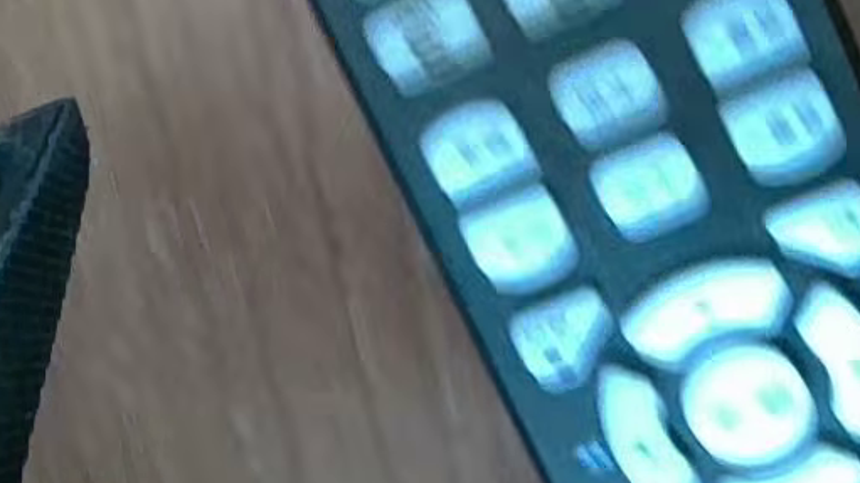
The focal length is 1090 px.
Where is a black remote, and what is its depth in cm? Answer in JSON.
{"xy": [591, 110], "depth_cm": 11.3}
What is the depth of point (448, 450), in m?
0.14
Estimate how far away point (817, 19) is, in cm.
10.7
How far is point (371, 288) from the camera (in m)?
0.14
